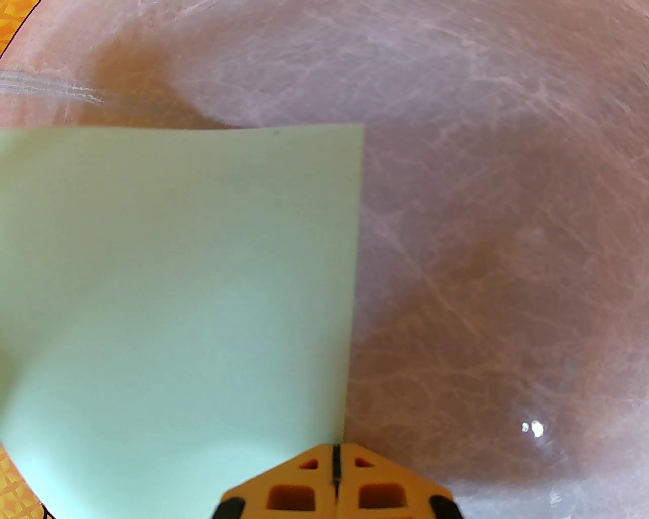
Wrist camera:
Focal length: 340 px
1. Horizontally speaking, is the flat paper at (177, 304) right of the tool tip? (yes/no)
no
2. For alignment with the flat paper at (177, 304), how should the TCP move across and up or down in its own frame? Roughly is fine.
left: 0.05 m, then up: 0.03 m
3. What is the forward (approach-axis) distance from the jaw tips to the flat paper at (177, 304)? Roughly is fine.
0.03 m
